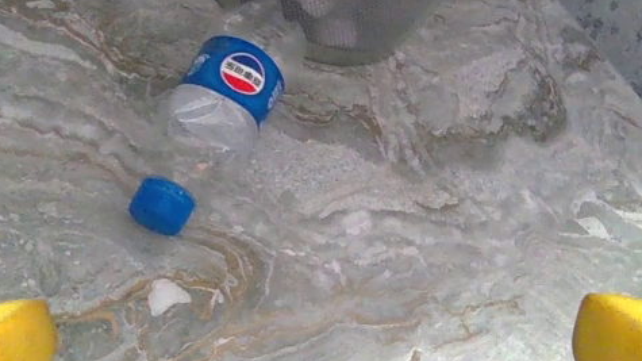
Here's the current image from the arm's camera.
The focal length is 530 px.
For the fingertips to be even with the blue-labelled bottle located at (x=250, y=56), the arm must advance 0.227 metres.
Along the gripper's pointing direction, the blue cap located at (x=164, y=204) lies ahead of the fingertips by 0.155 metres.
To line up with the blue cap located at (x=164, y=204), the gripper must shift left.
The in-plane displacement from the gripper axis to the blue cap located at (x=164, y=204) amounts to 0.074 metres left and 0.079 metres down.
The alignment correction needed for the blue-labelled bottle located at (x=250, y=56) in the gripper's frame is 0.035 metres left and 0.023 metres down.
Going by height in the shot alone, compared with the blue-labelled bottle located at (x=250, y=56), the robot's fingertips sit lower.
